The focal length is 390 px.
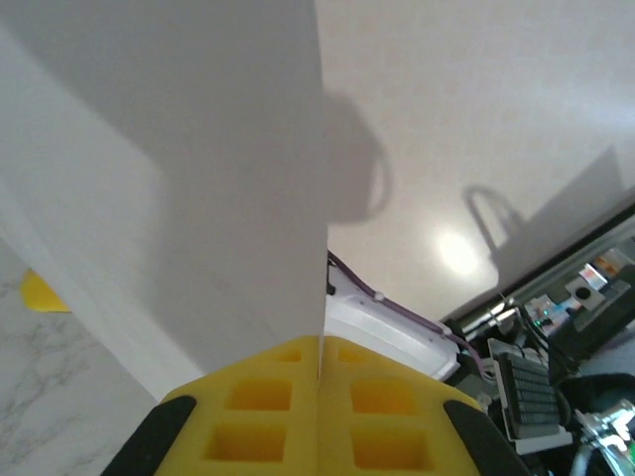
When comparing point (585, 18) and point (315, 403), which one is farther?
point (585, 18)

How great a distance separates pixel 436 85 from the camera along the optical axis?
2.081 ft

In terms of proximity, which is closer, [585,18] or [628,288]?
[585,18]

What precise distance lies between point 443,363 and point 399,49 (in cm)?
48.0

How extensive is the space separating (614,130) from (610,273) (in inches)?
9.98

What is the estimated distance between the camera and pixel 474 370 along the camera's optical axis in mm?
425

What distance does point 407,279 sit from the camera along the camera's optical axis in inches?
30.64

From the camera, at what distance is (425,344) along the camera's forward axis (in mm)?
432

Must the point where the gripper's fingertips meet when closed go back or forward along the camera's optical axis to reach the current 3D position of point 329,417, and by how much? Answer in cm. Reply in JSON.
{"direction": "back", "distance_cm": 3.5}

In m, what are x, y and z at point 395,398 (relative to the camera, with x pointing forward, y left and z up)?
(0.070, -0.014, -0.029)

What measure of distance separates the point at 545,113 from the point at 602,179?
0.535ft

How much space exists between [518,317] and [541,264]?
11.2cm

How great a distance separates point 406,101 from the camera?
25.52 inches

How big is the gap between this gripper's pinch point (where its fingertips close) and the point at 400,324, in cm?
35.6

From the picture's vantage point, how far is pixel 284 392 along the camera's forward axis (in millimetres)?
70

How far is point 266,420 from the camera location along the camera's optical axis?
58 mm

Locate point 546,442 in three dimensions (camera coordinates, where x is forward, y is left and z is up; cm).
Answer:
(77.0, -46.1, -41.4)

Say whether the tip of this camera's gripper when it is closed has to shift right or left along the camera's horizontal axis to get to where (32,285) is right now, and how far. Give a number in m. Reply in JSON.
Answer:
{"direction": "left", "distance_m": 0.190}

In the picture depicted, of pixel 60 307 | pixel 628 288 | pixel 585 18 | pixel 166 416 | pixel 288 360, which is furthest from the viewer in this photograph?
pixel 628 288

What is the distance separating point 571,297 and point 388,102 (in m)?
0.502

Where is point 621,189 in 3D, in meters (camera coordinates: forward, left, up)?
(0.672, -0.534, 0.081)

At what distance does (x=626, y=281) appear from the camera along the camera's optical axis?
2.149 ft

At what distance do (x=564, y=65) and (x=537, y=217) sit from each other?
0.837ft

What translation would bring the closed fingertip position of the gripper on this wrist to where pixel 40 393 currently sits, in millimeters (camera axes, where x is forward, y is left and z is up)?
(410, 364, -177)

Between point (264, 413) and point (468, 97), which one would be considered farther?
point (468, 97)

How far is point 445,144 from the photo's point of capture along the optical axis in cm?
66.9

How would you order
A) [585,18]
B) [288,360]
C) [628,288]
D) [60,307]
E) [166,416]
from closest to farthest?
[166,416], [288,360], [60,307], [585,18], [628,288]
